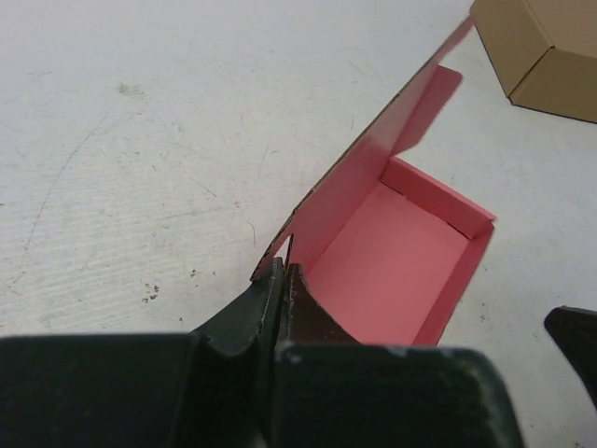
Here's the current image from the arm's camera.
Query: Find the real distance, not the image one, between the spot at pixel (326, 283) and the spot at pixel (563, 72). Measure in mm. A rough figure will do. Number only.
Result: 338
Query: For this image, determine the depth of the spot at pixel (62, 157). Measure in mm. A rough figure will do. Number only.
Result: 243
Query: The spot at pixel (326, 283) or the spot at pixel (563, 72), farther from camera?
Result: spot at pixel (563, 72)
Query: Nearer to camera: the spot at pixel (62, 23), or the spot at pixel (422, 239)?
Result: spot at pixel (422, 239)
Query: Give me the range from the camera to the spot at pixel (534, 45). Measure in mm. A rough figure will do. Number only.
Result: 362
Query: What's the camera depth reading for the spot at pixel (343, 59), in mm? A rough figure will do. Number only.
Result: 370
